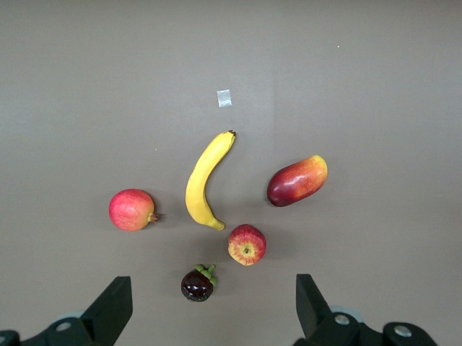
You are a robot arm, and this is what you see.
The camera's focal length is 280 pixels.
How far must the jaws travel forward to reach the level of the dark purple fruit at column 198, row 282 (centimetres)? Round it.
Approximately 34 centimetres.
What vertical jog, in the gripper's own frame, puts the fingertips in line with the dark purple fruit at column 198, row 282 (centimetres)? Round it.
It's 17 centimetres down.
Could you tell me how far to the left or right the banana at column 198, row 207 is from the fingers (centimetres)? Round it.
Roughly 5 centimetres left.
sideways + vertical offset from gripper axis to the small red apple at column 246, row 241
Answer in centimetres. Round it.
It's 3 centimetres right and 8 centimetres down.
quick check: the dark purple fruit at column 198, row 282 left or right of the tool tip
Left!
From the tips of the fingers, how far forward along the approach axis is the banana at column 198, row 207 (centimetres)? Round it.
Close to 34 centimetres.
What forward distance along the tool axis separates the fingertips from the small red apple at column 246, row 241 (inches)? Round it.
Still 12 inches.
